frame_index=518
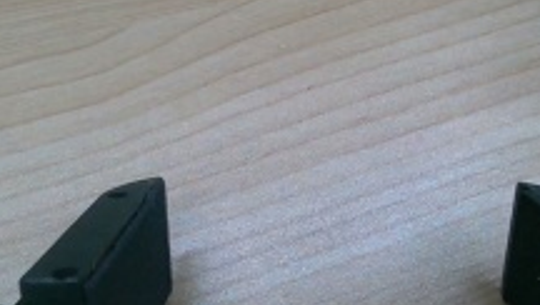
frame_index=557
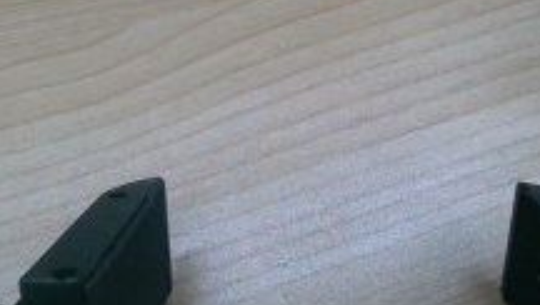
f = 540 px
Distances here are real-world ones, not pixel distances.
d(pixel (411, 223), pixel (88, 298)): 7 centimetres
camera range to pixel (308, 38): 14 centimetres
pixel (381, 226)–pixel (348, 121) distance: 3 centimetres
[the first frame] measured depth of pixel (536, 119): 13 centimetres
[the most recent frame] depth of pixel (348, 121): 13 centimetres
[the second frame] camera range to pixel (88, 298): 6 centimetres
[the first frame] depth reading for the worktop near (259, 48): 14 centimetres
